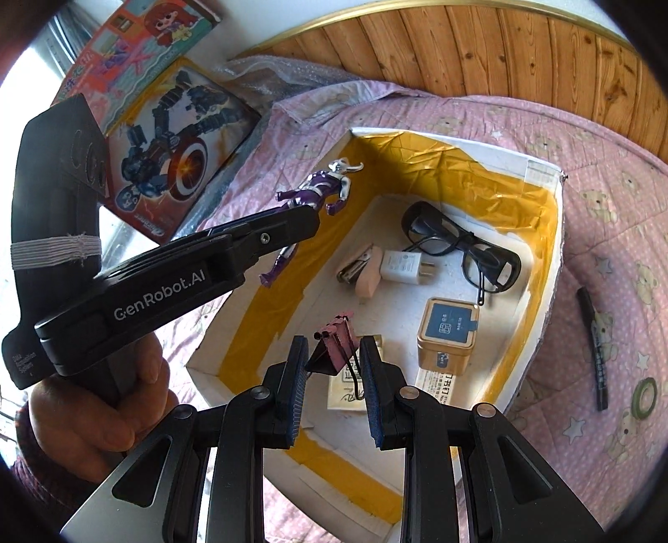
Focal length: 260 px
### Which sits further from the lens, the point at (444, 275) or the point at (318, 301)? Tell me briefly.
The point at (318, 301) is the more distant one.

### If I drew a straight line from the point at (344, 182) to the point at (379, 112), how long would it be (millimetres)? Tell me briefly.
It's about 395 millimetres.

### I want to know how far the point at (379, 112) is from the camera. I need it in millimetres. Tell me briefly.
I'd say 439 millimetres.

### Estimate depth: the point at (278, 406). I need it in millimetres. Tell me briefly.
About 74 millimetres.

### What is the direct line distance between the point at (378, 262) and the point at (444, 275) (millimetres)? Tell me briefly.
76 millimetres

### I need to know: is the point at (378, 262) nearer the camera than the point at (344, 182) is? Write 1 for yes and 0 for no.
0

